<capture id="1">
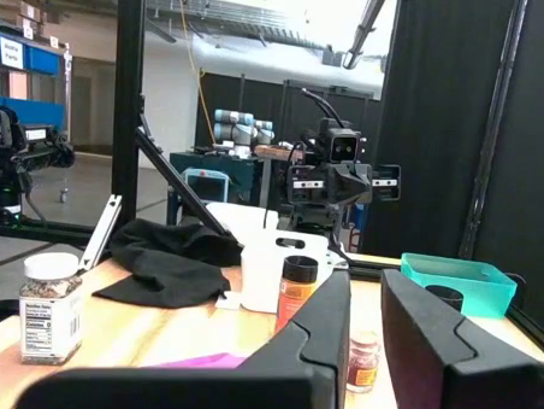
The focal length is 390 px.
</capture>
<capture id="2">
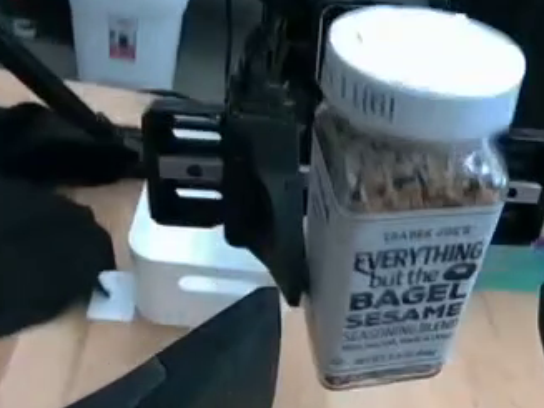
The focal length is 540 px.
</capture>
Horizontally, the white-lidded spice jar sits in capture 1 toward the left.
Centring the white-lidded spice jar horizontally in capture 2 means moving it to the left.
